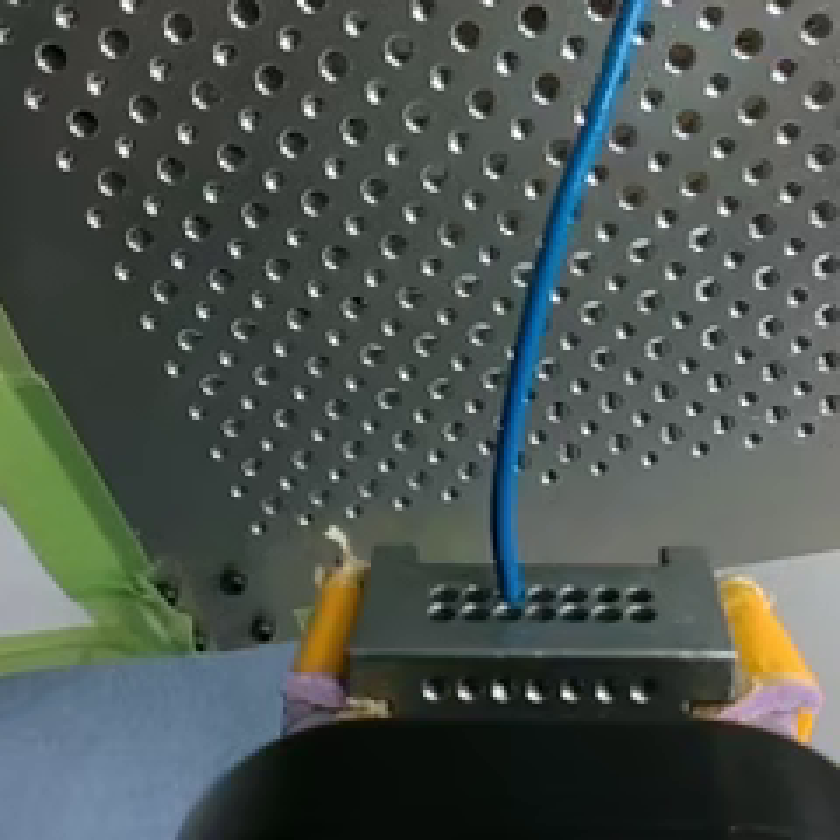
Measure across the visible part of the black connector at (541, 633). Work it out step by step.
True span ≈ 4.0 cm
Edges: (352, 631), (730, 635)
Span in the image = sqrt((730 - 352)^2 + (635 - 631)^2) = 378 px
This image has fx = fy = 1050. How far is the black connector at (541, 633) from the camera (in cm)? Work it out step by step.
Distance from the camera = focal length * true span / span in the image = 1050 * 4.0 / 378 = 11.1 cm
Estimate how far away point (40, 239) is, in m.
0.347
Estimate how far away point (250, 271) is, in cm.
35.5
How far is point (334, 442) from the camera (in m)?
0.401
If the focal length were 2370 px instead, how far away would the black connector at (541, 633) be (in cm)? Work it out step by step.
Distance from the camera = focal length * true span / span in the image = 2370 * 4.0 / 378 = 25.1 cm
